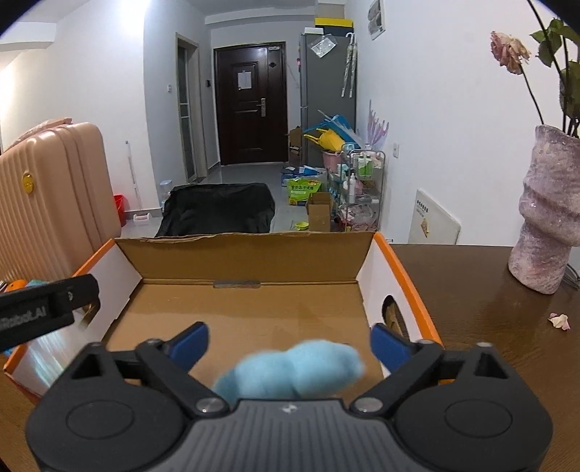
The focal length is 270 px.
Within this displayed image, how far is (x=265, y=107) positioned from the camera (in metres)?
3.83

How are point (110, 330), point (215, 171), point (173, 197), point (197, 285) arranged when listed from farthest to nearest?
point (215, 171) → point (173, 197) → point (197, 285) → point (110, 330)

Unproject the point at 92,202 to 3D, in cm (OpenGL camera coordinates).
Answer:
(-28.8, 8.6, -30.9)

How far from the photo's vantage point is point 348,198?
1.83 m

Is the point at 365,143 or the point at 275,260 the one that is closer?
the point at 275,260

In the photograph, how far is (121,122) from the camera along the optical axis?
1969 millimetres

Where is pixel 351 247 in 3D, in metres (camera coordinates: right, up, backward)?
(0.068, 0.015, -0.298)

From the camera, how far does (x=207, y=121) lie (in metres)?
3.63

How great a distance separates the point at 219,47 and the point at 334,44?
7.774 ft

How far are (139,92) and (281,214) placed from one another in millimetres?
1845

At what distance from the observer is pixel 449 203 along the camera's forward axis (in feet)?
3.06

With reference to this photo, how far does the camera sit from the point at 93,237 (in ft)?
1.04

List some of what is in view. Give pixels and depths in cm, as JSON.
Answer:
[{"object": "tabletop", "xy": [482, 316], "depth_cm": 26.0}]

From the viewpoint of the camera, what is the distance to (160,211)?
98.19 inches

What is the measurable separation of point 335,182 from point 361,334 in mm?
2078

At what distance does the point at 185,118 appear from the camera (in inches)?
117.46

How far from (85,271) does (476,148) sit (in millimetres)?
1046

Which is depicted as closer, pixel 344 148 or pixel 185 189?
pixel 185 189
